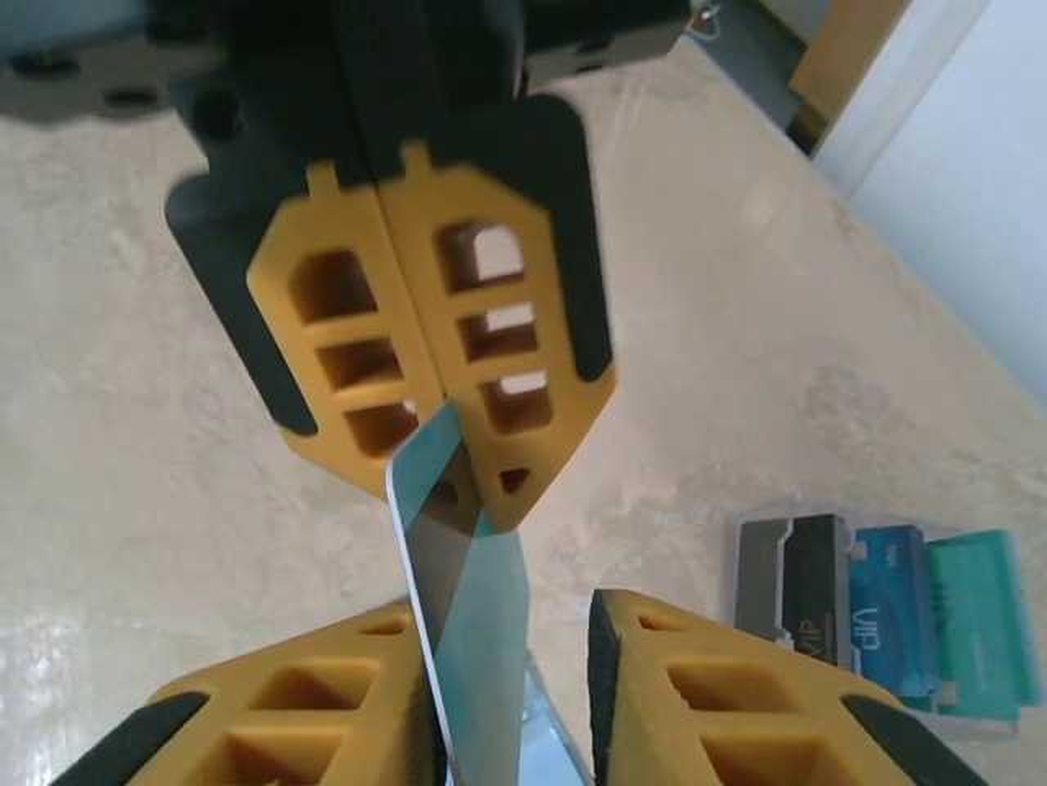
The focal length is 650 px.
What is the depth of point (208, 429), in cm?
38.4
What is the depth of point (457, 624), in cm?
7.3
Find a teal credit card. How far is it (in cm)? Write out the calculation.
Pixel: (987, 647)
Endpoints: (972, 716), (989, 531)
Size in the image = sqrt((989 - 972)^2 + (716 - 531)^2) = 186 px
True size: about 9.2 cm
Distance from the camera = focal length * true size / size in the image = 650 * 9.2 / 186 = 32.2 cm
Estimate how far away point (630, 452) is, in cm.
41.8
